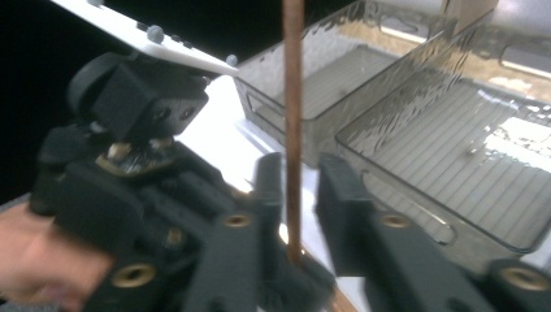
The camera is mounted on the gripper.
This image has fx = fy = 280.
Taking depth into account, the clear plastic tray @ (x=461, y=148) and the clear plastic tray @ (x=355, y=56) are 24 centimetres apart.
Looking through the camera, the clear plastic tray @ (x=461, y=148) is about 31 centimetres away.
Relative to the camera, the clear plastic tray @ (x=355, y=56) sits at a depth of 47 centimetres.
